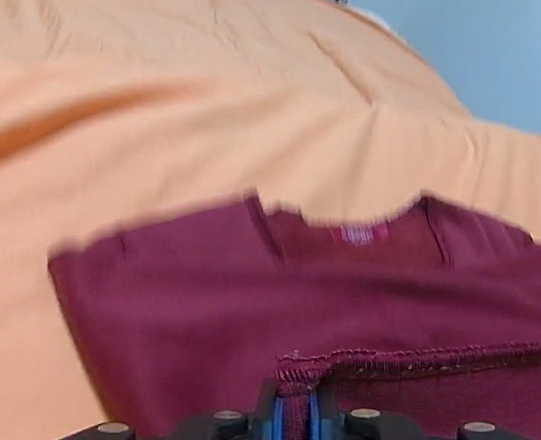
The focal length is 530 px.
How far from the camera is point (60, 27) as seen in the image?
2.612 feet

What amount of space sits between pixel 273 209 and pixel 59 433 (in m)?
0.218

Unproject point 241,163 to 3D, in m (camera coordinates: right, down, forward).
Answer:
(-0.023, -0.044, 0.412)

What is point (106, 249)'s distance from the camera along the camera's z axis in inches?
11.60

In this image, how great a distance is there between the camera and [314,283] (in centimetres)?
32.7

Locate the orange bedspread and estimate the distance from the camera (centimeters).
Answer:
(8, 113), 34.2 centimeters

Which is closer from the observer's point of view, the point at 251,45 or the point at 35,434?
the point at 35,434

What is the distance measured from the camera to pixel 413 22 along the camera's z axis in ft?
8.180

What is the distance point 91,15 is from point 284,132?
596mm

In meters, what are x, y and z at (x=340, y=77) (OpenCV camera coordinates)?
(0.126, -0.263, 0.943)

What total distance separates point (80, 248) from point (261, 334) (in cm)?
11.5

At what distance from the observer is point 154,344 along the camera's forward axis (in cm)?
25.1

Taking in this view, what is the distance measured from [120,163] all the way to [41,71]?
0.409 feet

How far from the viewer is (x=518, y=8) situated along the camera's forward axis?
6.019 ft

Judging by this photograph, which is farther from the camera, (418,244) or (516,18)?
(516,18)

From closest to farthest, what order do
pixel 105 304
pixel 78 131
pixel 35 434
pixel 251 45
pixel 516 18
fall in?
pixel 35 434
pixel 105 304
pixel 78 131
pixel 251 45
pixel 516 18

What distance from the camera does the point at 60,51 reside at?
2.403 feet

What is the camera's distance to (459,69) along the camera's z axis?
2174 millimetres
